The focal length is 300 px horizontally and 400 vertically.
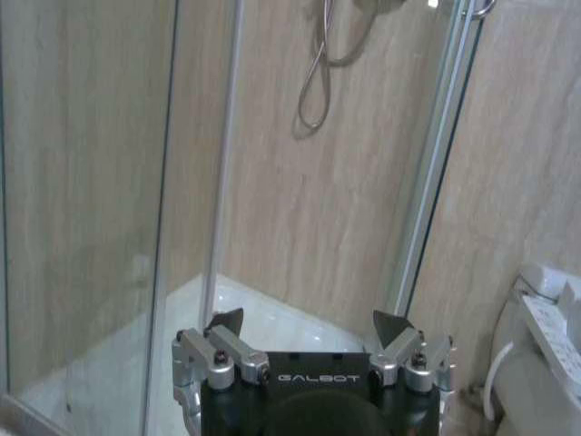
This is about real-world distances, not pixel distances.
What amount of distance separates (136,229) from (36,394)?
402mm

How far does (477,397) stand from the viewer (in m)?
1.141

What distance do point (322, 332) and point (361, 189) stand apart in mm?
474

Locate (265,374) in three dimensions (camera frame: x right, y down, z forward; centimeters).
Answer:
(-1.3, 5.5, 14.0)

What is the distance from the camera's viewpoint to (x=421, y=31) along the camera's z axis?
3.471 ft

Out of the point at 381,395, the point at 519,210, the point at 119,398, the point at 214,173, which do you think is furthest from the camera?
the point at 519,210

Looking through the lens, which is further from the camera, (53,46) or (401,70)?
(401,70)

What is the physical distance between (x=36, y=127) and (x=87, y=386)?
39.6 centimetres

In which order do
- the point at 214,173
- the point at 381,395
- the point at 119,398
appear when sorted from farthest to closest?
the point at 119,398 > the point at 214,173 > the point at 381,395

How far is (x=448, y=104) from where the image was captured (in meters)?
0.715

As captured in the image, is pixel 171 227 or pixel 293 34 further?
pixel 293 34

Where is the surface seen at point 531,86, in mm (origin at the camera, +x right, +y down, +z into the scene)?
(807, -338, 1003)

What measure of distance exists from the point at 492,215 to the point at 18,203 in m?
1.360

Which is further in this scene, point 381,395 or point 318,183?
point 318,183

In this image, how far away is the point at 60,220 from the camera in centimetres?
58.0

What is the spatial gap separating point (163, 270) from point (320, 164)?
31.09 inches

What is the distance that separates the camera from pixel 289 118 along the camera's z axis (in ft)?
3.969

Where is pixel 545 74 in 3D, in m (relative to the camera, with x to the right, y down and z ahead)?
(0.842, -0.363, 0.991)

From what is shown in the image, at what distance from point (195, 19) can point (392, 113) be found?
838 mm

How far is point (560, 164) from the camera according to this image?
1.010 metres

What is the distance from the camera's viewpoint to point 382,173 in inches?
45.02

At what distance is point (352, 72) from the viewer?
1130mm

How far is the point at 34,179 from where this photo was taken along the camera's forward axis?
0.582 meters
